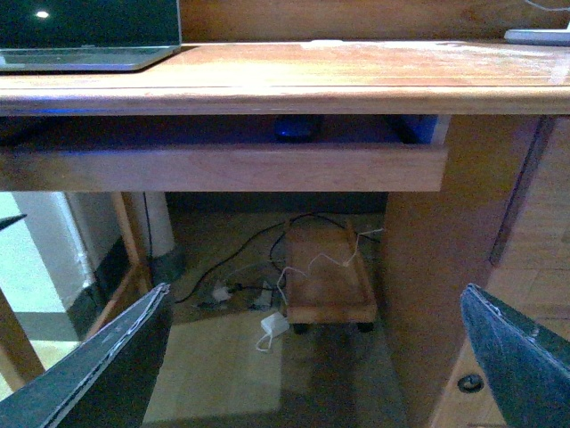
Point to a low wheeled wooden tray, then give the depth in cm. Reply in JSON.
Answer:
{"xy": [326, 275], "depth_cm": 107.1}

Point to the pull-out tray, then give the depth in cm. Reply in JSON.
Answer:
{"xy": [223, 167], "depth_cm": 38.0}

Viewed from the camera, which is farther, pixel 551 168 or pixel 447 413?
pixel 447 413

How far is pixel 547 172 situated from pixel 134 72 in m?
0.483

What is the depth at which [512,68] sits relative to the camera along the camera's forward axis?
0.421 metres

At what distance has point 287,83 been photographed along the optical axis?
0.363 meters

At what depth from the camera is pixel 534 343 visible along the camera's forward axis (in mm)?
75

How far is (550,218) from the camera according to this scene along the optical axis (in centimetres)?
40.8

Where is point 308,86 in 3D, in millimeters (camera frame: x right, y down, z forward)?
(23, -131, 350)

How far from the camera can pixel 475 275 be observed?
1.641 feet

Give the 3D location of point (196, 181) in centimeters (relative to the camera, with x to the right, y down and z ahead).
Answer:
(-9.8, -4.0, 39.0)

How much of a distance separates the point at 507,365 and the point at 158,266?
44.71 inches

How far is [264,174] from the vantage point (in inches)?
15.11

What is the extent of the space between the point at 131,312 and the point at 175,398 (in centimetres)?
91.9

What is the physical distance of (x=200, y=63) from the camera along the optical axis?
0.487 metres

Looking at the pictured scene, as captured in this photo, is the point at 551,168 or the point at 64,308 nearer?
the point at 551,168

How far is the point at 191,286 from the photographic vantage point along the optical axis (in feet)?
3.755

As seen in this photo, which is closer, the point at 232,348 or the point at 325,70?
the point at 325,70

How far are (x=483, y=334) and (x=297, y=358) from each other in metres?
0.917

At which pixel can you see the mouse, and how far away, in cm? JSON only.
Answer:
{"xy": [297, 127], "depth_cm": 37.9}
